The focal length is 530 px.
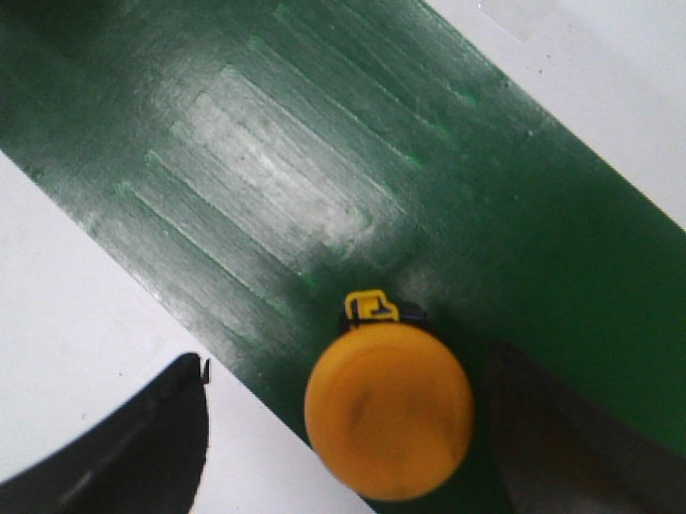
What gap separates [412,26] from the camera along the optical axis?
0.20 meters

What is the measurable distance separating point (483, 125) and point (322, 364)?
0.11m

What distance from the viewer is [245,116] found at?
7.72 inches

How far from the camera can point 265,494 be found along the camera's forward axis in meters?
0.26

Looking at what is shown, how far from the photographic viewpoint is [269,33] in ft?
0.65

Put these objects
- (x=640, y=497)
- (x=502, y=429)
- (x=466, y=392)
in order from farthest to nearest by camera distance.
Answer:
(x=466, y=392)
(x=502, y=429)
(x=640, y=497)

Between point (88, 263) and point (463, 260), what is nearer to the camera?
point (463, 260)

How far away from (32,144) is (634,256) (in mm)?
222

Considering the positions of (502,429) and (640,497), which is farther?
(502,429)

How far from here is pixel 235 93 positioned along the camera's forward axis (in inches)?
7.74

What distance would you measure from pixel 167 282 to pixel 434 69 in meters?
0.12

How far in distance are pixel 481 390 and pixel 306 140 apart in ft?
0.36

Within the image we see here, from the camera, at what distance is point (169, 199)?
196 millimetres

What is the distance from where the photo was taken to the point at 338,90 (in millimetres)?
195

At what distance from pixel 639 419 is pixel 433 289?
0.08 m

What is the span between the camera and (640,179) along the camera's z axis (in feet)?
0.82

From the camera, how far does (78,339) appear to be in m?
0.27

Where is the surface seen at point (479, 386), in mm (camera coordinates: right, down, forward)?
(50, 50, 189)

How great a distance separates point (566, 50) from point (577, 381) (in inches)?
6.21

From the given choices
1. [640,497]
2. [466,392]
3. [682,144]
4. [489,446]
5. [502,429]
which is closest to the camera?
[640,497]

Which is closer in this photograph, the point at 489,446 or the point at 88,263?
the point at 489,446

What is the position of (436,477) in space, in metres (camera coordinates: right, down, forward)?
(0.023, 0.055, 0.125)

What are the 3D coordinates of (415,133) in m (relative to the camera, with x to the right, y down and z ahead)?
(0.028, -0.041, 0.194)
